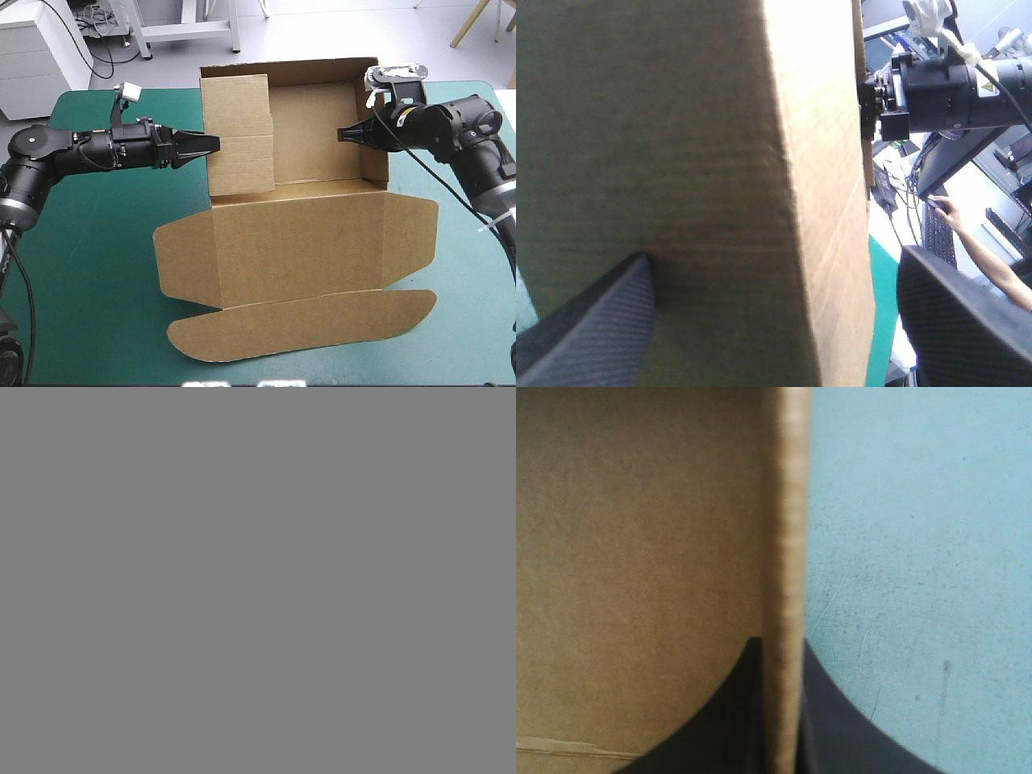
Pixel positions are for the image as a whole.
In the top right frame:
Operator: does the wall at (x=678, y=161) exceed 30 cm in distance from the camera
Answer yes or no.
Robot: no
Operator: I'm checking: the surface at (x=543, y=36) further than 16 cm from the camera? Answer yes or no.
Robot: no
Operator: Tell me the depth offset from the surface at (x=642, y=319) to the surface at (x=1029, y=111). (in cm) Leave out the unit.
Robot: 22.2
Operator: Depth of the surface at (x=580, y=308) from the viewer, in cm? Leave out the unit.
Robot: 8.6
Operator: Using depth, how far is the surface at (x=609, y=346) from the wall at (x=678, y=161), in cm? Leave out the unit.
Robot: 4.6
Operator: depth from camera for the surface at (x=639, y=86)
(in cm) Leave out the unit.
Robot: 10.2
